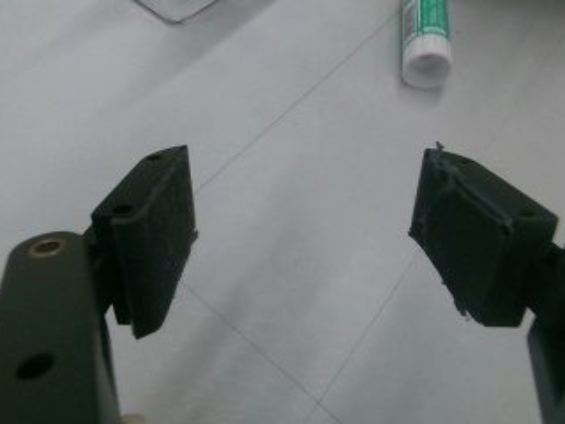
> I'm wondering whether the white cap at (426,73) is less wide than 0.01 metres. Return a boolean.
False
